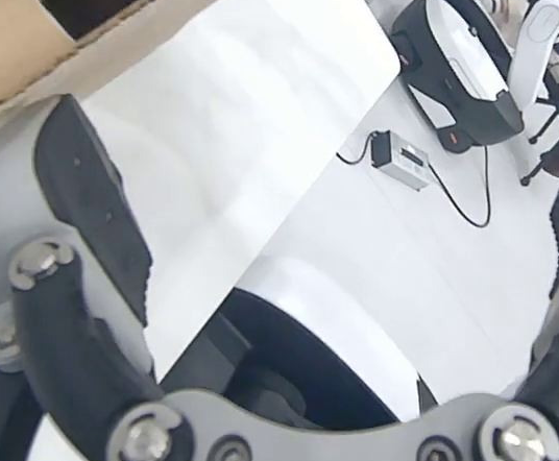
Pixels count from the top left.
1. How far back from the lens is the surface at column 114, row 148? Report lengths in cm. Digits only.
41.9
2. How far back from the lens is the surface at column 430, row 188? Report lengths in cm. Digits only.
196.1
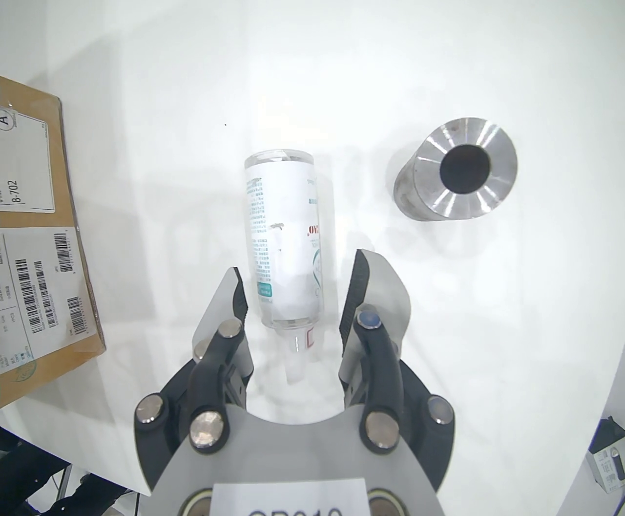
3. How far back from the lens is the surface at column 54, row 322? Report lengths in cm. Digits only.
18.7
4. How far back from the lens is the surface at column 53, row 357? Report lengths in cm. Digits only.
18.1
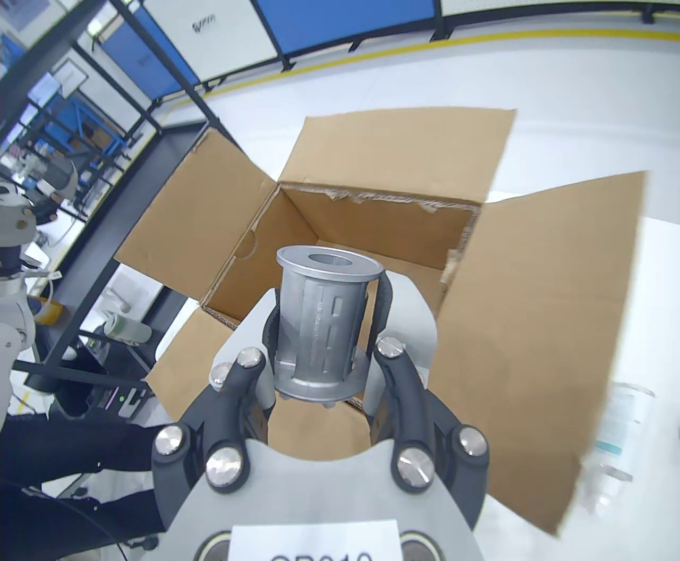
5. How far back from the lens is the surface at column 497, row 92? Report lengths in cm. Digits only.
131.2
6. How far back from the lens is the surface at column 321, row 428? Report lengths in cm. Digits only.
21.8
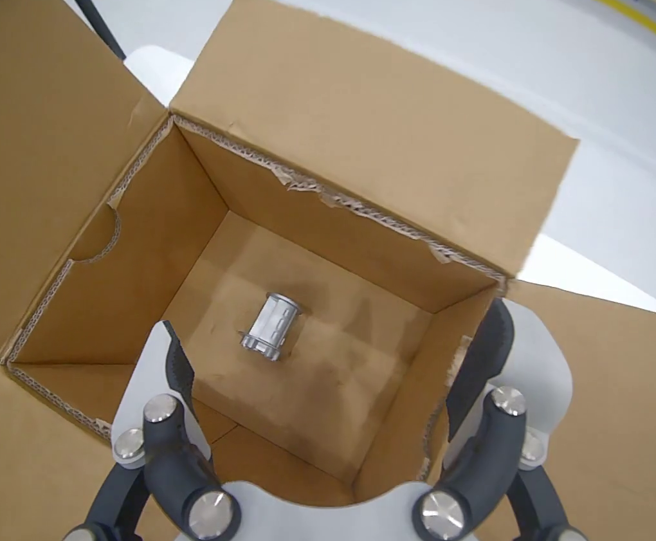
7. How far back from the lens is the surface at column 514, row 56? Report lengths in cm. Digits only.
125.4
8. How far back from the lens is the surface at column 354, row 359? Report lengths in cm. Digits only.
35.1
